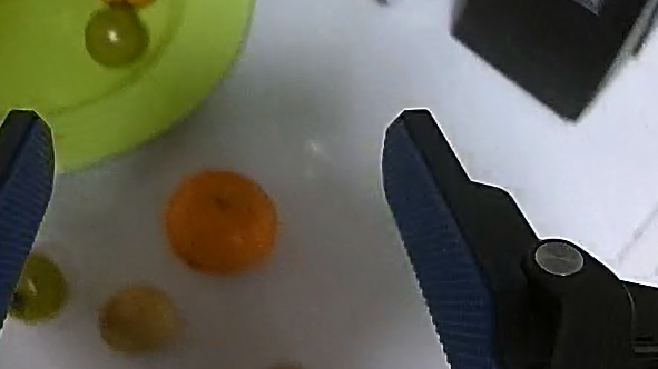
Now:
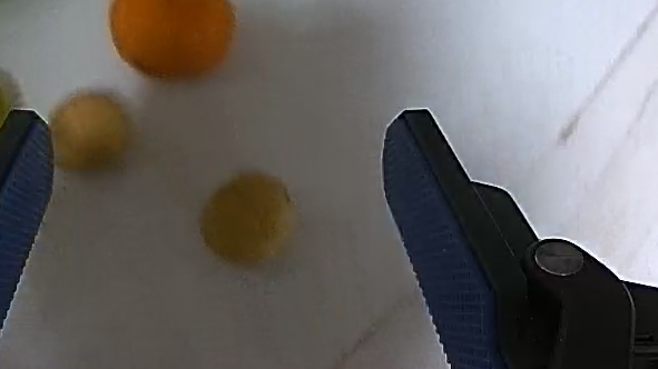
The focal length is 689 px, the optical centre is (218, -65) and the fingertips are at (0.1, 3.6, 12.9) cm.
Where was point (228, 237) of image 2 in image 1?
out of view
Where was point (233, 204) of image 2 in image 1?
out of view
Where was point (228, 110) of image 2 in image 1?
[269, 304]
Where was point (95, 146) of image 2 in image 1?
[141, 330]
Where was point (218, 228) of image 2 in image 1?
out of view
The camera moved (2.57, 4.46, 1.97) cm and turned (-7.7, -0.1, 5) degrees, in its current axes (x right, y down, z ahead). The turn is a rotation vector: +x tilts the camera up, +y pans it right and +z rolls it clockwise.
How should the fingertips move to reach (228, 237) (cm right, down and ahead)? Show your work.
In image 1: out of view, so can't triangulate
Depth: about 18.2 cm
Right of the camera: about 0.3 cm
Down from the camera: about 8.6 cm
Offset = (right, down, depth) - fingertips = (0.3, 8.6, 18.2) - (0.1, 3.6, 12.9) = (0.2, 5.0, 5.3) cm
Between the fingers? no
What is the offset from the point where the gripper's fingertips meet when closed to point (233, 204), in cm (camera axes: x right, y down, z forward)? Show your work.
In image 1: out of view, so can't triangulate
Depth: about 18.6 cm
Right of the camera: about 0.4 cm
Down from the camera: about 7.7 cm
Offset = (right, down, depth) - fingertips = (0.4, 7.7, 18.6) - (0.1, 3.6, 12.9) = (0.3, 4.1, 5.7) cm
Between the fingers? no
